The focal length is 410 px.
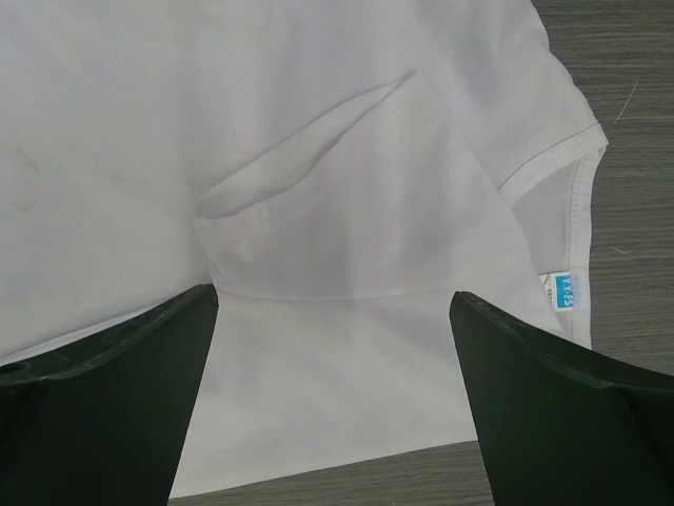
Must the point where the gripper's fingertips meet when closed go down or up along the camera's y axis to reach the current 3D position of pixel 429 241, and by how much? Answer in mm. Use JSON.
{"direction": "up", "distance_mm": 24}

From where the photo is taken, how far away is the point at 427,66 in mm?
246

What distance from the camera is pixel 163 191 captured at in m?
0.235

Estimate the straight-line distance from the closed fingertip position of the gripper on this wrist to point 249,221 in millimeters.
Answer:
110

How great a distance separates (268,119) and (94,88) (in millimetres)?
97

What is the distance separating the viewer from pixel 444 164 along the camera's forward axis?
251mm

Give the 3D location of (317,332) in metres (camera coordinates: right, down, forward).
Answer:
(-0.013, 0.048, 0.249)

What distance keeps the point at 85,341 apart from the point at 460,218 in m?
0.212

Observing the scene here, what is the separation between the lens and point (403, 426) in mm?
258

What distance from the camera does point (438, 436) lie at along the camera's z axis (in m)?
0.261

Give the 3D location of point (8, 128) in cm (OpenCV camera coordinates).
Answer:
(-18.2, -6.9, 22.6)

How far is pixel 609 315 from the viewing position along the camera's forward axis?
26.7cm

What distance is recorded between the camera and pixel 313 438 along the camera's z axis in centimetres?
25.2

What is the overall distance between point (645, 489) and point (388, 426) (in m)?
0.209

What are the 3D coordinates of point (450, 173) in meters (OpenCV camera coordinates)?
(0.068, -0.048, 0.251)

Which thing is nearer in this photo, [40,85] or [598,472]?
[598,472]

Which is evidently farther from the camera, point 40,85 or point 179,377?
point 40,85

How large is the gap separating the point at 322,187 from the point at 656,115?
0.220 m

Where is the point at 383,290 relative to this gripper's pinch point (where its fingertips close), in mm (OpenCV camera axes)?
(30, 5, 102)

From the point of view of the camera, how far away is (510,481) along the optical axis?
99 millimetres

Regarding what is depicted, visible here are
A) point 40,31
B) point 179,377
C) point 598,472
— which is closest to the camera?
point 598,472

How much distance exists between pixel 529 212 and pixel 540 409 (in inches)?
7.80

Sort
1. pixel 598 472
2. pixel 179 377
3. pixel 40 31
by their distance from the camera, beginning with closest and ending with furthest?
1. pixel 598 472
2. pixel 179 377
3. pixel 40 31

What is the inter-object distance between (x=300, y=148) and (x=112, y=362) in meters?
0.180

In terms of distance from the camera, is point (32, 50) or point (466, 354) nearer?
point (466, 354)

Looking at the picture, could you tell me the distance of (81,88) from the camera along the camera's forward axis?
0.228 m

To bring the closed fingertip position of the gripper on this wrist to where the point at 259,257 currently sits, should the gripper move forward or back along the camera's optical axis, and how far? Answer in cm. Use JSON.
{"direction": "forward", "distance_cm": 9.3}
